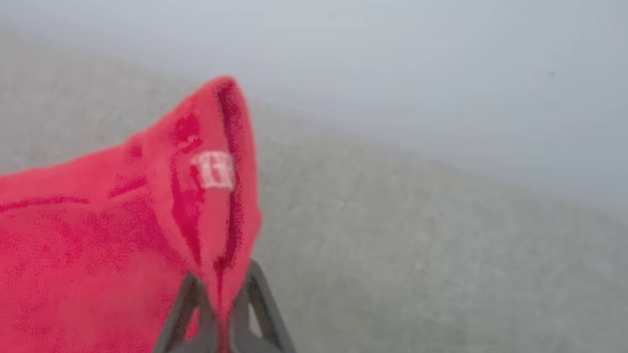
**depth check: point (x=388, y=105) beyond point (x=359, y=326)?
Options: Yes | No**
Yes

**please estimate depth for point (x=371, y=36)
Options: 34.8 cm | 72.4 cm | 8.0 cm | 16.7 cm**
34.8 cm

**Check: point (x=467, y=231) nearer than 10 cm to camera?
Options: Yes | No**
No

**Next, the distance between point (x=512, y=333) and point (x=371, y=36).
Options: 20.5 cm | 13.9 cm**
20.5 cm

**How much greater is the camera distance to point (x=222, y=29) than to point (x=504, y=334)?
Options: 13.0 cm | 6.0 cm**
13.0 cm

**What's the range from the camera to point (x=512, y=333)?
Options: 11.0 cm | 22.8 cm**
22.8 cm

